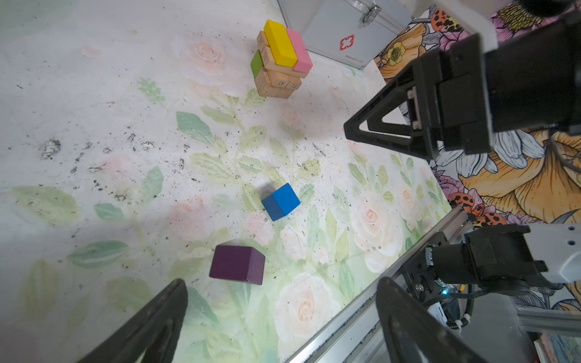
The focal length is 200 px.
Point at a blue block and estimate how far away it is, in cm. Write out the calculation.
Pixel: (281, 202)
Endpoints: (267, 212), (295, 193)
Span in pixels = sqrt((295 - 267)^2 + (212 - 193)^2) = 34 px
Actual span: about 4.1 cm
Depth = focal length * actual span / span in pixels = 200 * 4.1 / 34 = 24.1 cm
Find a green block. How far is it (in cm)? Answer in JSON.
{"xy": [257, 64], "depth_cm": 32.8}
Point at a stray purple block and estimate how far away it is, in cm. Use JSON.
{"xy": [237, 262], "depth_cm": 19.9}
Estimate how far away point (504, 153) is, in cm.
52.2
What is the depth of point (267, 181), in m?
0.28
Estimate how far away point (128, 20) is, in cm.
25.7
